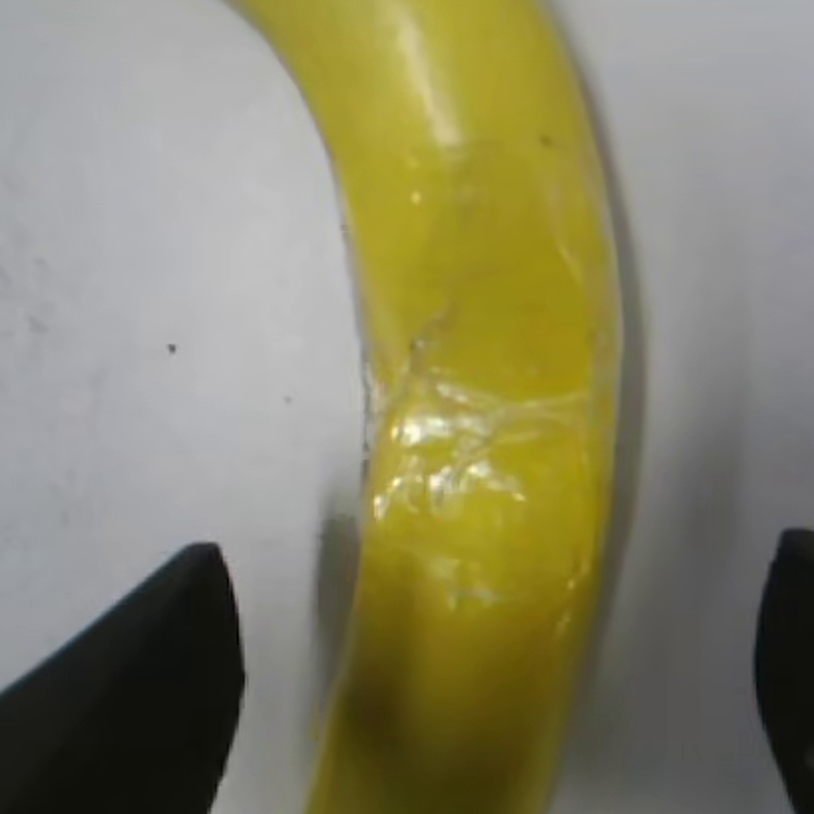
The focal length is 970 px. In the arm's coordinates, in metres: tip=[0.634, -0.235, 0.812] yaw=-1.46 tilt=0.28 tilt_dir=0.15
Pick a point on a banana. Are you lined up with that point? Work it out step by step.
Banana: at (480, 472)
Where the gripper would land: (504, 622)
Offset right in the image: about -0.003 m
Offset up in the image: about 0.020 m
Image right, in the arm's axes = (cos(yaw), sin(yaw)) = (cos(-1.46), sin(-1.46)) = (0.111, -0.994)
Image up, in the arm's axes = (-sin(yaw), cos(yaw)) = (0.994, 0.111)
Move = offset right * image right + offset up * image up = -0.003 * (0.111, -0.994) + 0.020 * (0.994, 0.111) = (0.020, 0.005) m
Goal = tip + move = (0.634, -0.235) + (0.020, 0.005) = (0.654, -0.230) m
Distance to move = sqrt(0.020^2 + 0.005^2) = 0.021 m
Lined up (within 0.02 m)? 0.021 >= 0.02, so no
